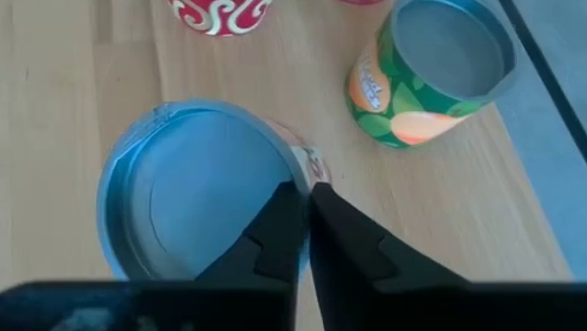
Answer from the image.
The breadth of the green can at (432, 70) is about 6 centimetres.
The depth of the green can at (432, 70) is 17 centimetres.
Measured end to end, the green can at (432, 70) is approximately 8 centimetres.
